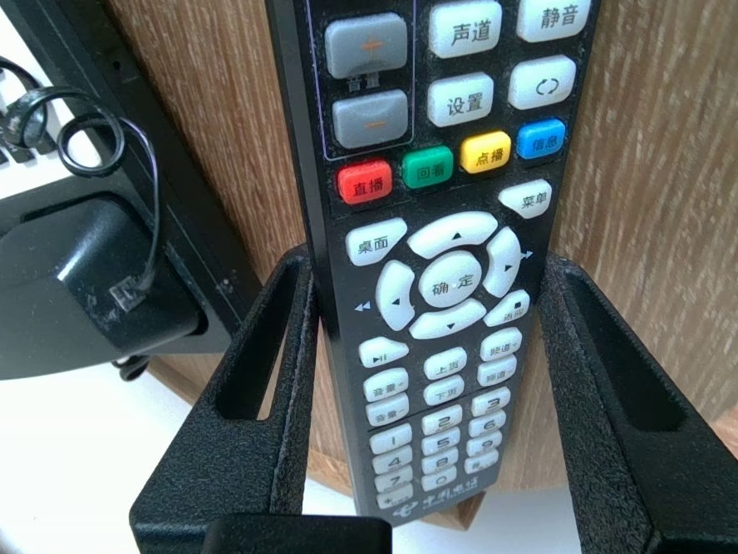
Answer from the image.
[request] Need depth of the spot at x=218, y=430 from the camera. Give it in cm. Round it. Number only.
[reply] 8
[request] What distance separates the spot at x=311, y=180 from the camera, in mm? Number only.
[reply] 96
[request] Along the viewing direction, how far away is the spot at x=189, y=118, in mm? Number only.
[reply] 173
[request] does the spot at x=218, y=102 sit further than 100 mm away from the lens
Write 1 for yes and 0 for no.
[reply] 1
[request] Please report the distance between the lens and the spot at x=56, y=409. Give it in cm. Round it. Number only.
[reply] 46
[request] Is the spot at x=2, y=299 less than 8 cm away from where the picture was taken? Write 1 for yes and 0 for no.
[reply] 0
